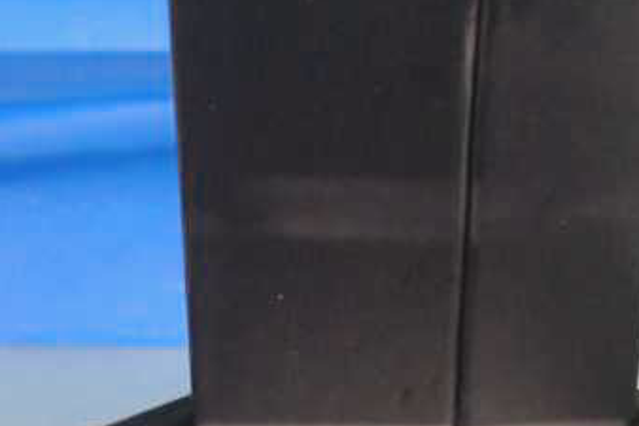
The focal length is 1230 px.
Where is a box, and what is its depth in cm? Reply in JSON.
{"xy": [326, 14], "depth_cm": 10.9}
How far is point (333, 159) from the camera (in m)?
0.119
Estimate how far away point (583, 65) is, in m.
0.116
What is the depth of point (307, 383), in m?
0.135
